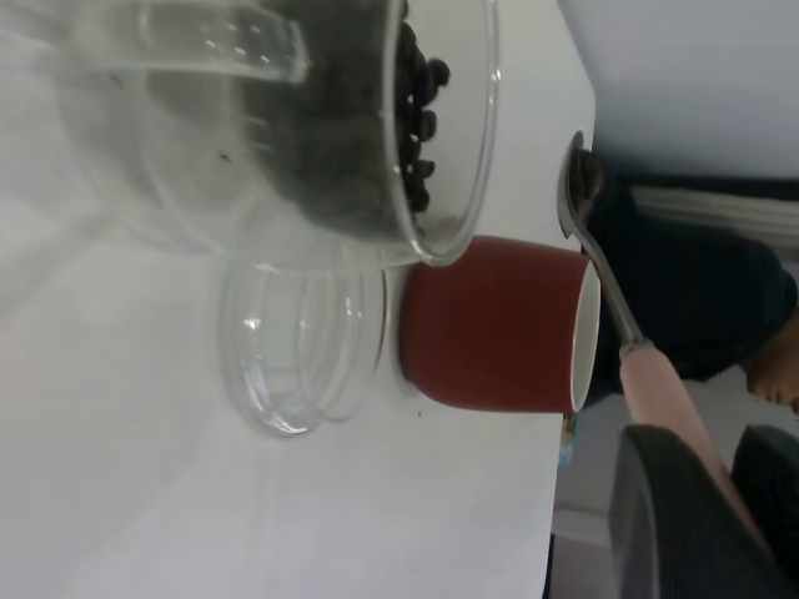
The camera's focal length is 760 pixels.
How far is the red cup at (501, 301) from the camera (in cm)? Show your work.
True size ≈ 8.4 cm
Opposite edges: (488, 411), (509, 241)
Size in the image = √((509 - 488)² + (411 - 241)²) = 171 px
Distance from the camera = focal length · true size / size in the image = 760 · 8.4 / 171 = 37.3 cm
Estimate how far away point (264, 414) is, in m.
0.286
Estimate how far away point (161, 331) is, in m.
0.229
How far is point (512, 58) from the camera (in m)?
0.568
